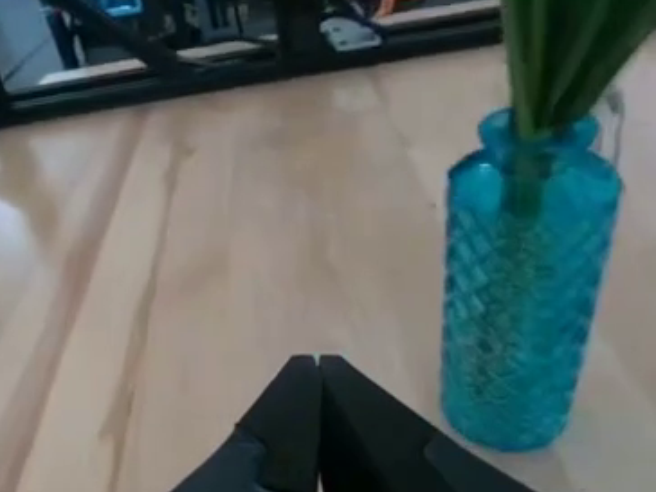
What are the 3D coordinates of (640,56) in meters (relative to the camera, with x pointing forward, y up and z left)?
(0.585, 0.176, -0.289)

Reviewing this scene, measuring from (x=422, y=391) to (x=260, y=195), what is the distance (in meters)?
0.22

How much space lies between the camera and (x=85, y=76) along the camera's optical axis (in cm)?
74.4

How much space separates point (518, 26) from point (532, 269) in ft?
0.24

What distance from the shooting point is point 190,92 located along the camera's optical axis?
0.65 m

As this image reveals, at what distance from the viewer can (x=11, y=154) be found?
0.57 metres

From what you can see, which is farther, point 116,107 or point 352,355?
point 116,107

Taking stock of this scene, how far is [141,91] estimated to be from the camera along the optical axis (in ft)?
2.10

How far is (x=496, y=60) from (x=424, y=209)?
11.42 inches

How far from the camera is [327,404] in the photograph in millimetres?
84

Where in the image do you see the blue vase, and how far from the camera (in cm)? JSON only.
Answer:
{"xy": [528, 291], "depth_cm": 20.2}

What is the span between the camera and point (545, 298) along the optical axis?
0.20 metres

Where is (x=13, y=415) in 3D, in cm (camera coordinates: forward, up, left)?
(28.4, -8.8, 16.4)

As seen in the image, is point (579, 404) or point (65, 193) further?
point (65, 193)

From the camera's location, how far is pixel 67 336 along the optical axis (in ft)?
1.09

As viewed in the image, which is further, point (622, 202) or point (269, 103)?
point (269, 103)

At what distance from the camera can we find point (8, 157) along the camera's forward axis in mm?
567

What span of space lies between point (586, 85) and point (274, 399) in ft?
0.45
